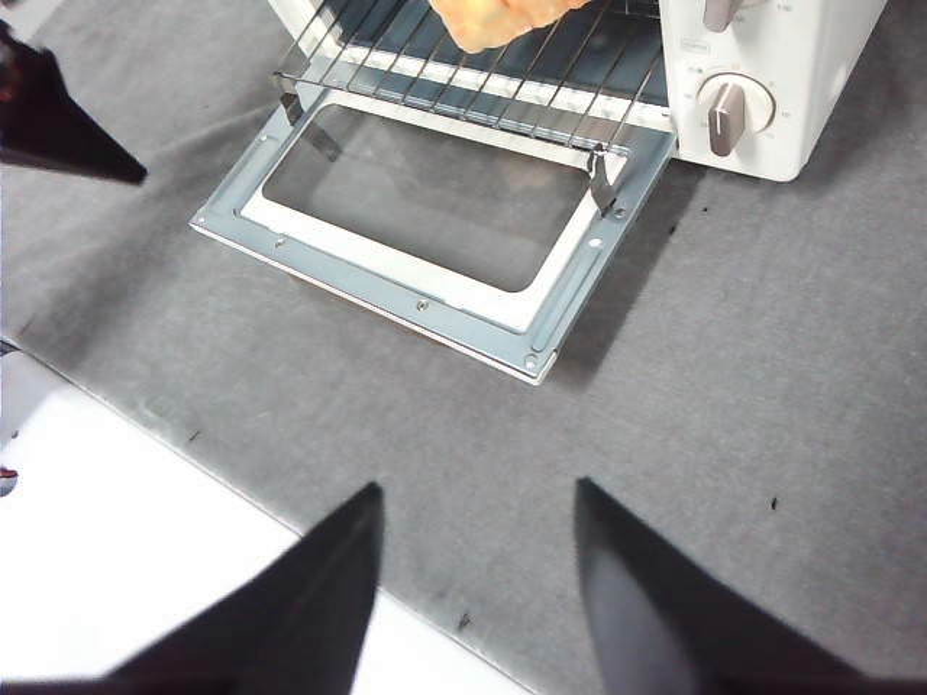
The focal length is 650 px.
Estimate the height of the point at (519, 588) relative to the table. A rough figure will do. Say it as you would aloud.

Zero centimetres

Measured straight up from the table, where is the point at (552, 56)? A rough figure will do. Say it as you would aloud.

Four centimetres

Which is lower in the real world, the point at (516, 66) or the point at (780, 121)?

The point at (516, 66)

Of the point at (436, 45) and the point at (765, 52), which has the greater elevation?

The point at (765, 52)

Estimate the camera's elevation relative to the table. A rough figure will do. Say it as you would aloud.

Thirty-four centimetres

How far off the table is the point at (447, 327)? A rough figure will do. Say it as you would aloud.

Three centimetres

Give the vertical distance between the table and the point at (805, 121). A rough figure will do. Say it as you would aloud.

Seven centimetres

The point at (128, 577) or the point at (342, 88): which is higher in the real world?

The point at (342, 88)

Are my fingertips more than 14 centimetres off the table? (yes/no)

Yes

